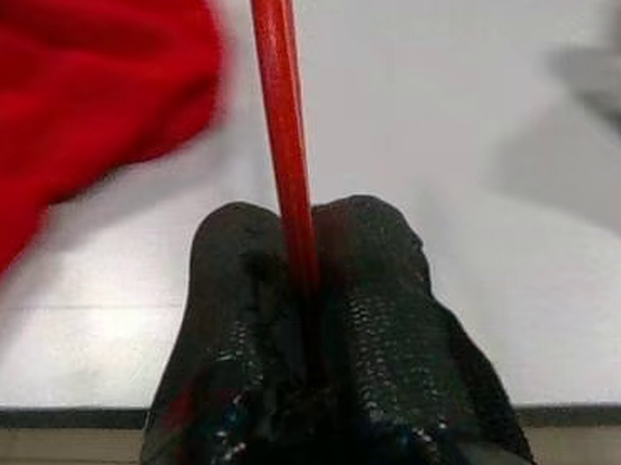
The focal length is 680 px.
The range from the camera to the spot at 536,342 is 24.4 centimetres.
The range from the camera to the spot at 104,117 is 27.8 centimetres.
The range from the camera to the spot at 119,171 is 27.6 centimetres.
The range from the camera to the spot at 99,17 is 30.3 centimetres.
